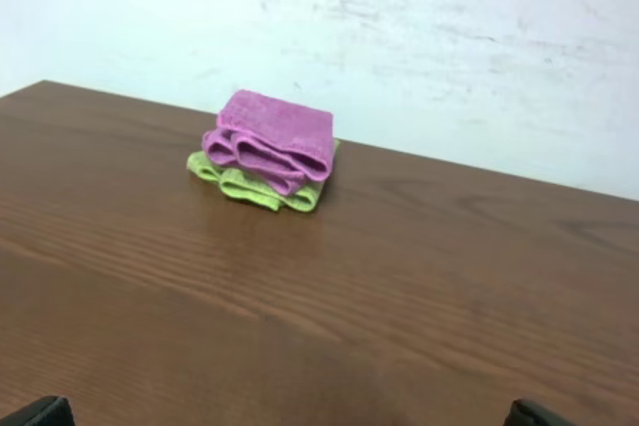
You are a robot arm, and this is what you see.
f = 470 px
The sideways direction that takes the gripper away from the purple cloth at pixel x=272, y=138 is right.
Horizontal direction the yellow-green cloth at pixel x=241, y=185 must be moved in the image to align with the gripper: right.
